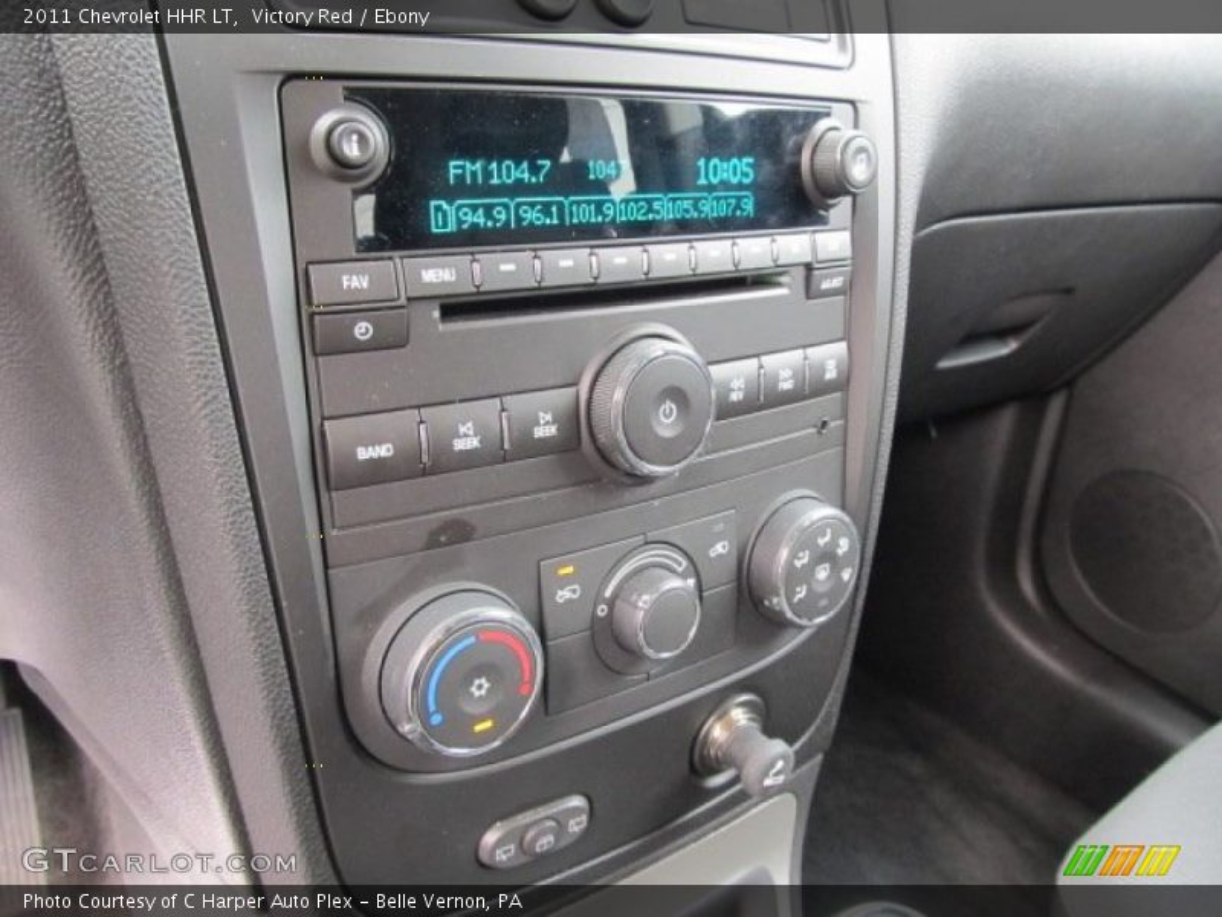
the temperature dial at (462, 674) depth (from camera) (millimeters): 462
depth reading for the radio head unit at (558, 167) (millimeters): 465
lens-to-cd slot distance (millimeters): 487
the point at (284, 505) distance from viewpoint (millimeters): 442
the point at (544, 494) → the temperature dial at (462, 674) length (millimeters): 64
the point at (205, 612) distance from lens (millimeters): 454
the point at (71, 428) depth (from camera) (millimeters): 449
